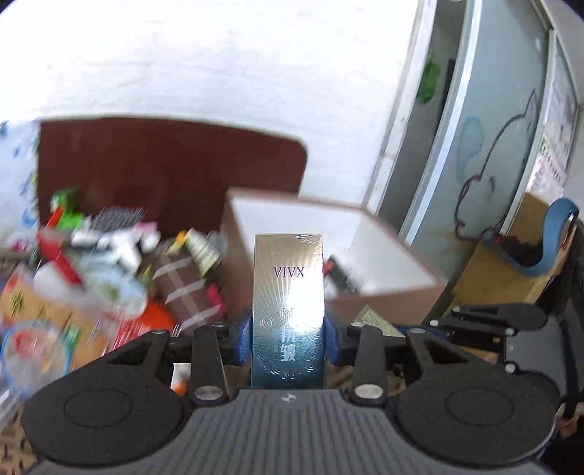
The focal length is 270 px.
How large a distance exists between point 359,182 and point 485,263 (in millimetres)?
697

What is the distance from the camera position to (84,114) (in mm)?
306

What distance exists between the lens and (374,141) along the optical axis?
57.4cm

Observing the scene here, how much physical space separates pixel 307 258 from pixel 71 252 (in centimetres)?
29.0

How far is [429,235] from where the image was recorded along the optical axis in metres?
0.802

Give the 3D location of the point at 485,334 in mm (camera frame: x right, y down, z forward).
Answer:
(150, 66, 157)

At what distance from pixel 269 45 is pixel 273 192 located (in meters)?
0.280

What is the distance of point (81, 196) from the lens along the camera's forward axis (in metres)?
0.360

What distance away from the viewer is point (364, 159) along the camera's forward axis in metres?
0.590

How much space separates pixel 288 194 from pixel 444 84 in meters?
2.002

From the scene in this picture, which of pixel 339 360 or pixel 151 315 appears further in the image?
pixel 151 315

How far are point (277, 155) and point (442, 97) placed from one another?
198.7 centimetres

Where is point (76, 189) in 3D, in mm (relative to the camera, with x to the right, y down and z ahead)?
(-360, -99, 352)

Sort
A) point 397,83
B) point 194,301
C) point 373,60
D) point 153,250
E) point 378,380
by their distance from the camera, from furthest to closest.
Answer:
point 397,83 → point 373,60 → point 153,250 → point 194,301 → point 378,380

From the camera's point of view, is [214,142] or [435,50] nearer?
[214,142]

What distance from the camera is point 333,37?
0.410 meters

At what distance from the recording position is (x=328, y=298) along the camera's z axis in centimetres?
27.2

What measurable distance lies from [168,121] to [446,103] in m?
0.682

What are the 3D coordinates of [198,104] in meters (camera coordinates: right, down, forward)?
(-0.154, -0.246, 0.404)

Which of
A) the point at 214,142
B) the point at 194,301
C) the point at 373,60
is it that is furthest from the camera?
the point at 373,60

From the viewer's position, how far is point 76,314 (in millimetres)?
231

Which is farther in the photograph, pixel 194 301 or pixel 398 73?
pixel 398 73

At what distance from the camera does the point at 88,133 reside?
31.9 centimetres
